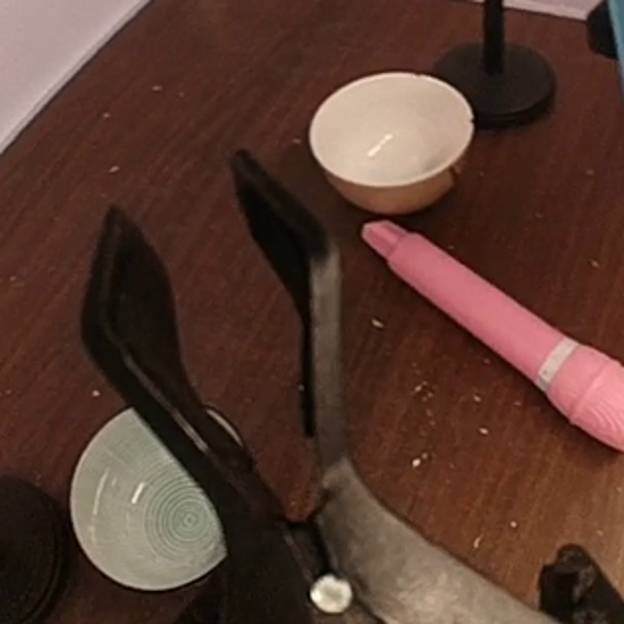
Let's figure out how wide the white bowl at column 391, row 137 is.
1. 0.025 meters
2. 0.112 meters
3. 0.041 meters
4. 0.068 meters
2. 0.112 meters
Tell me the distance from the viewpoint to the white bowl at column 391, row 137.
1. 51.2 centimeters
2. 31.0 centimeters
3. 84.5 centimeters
1. 51.2 centimeters
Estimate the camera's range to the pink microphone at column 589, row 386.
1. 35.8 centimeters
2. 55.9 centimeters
1. 35.8 centimeters
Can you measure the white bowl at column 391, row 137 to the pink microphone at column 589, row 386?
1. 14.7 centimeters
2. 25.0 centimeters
2. 25.0 centimeters
